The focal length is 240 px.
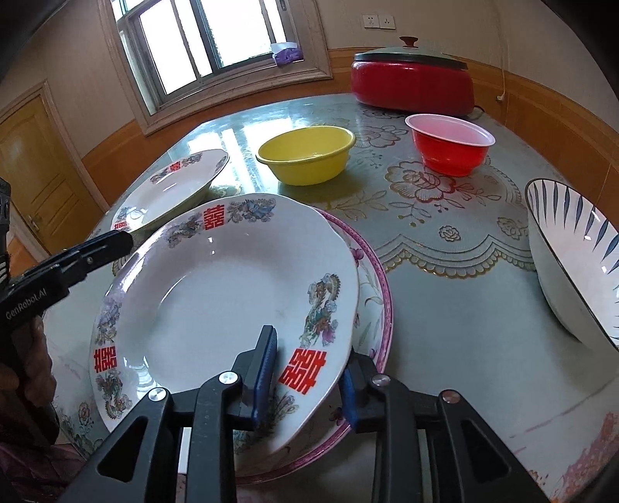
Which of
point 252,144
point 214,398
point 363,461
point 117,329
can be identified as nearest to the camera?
point 214,398

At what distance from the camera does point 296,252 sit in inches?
5.97

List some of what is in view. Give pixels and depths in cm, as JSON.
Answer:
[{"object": "pink-rimmed plate", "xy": [377, 294], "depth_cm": 12.2}, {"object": "white plate", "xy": [217, 294], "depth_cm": 16.8}]

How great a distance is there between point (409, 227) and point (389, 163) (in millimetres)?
126

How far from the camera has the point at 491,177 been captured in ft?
0.739

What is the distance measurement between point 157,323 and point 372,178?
0.864ft

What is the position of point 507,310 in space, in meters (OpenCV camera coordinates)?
(0.149, 0.030, 0.126)

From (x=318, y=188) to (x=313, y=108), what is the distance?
1.424ft

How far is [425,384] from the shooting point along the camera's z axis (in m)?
0.115

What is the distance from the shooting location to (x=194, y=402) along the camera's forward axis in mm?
68

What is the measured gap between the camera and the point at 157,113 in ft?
3.966

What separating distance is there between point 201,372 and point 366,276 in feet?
0.394

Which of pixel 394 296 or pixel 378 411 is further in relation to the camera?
pixel 394 296

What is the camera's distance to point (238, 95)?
1111mm

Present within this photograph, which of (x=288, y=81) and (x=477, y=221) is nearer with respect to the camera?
(x=477, y=221)

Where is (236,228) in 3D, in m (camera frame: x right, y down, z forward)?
(-0.054, -0.032, 0.181)

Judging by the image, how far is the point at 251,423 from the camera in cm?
6.4

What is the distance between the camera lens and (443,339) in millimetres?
129
